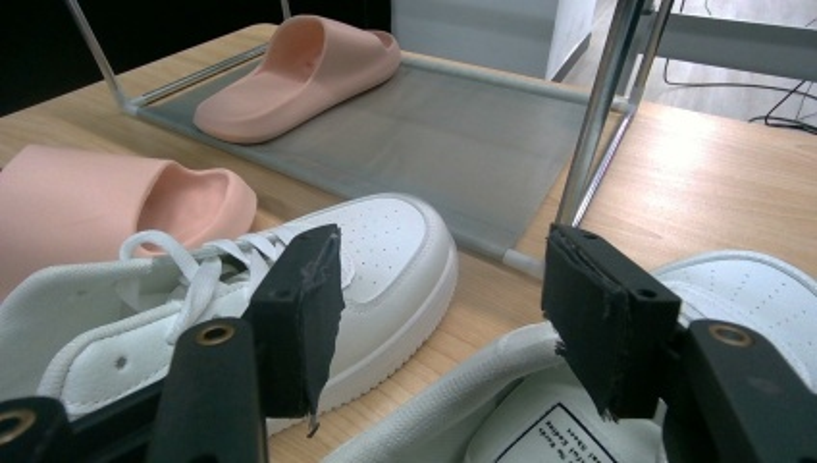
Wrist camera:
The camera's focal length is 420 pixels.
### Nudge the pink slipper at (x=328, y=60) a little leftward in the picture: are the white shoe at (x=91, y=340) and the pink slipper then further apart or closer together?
Closer together

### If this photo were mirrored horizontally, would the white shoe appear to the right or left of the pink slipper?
Right

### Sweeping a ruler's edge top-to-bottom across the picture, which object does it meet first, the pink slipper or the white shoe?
The pink slipper

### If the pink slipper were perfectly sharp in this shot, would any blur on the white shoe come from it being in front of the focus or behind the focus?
In front of the focus

